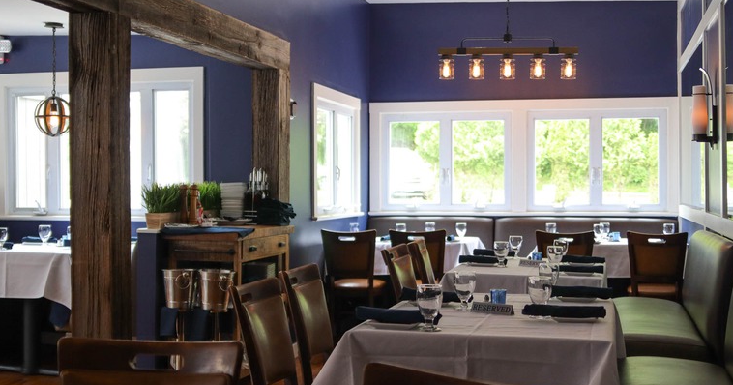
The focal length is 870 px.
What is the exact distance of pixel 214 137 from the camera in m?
6.62

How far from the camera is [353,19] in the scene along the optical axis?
27.7 ft

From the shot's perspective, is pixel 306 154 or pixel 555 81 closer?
pixel 306 154

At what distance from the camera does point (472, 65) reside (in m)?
6.92

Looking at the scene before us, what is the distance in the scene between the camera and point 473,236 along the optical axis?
878 centimetres

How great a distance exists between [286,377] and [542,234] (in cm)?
377

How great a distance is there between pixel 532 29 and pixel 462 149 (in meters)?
1.41

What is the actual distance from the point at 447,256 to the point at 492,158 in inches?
79.8

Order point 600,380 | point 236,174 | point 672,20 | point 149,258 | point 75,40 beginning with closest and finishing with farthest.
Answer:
point 600,380, point 75,40, point 149,258, point 236,174, point 672,20

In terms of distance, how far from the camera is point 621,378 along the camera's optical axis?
3564 mm

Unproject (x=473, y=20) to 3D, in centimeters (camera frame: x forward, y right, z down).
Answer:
(892, 110, -176)

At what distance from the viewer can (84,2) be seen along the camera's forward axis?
405cm

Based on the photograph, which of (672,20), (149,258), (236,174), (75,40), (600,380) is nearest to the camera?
(600,380)

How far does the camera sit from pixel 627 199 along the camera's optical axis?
8.86 m

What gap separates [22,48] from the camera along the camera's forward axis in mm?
8332

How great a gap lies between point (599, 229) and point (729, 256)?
3122 millimetres

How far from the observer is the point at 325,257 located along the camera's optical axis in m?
6.93

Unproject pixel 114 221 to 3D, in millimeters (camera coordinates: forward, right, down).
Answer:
(4311, -1248, 141)

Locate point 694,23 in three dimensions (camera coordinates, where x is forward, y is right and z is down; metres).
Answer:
(6.99, 2.64, -1.35)

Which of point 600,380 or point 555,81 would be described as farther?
point 555,81

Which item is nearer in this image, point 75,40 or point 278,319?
point 278,319

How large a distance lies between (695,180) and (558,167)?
1923mm

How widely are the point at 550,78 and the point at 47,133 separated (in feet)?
16.1
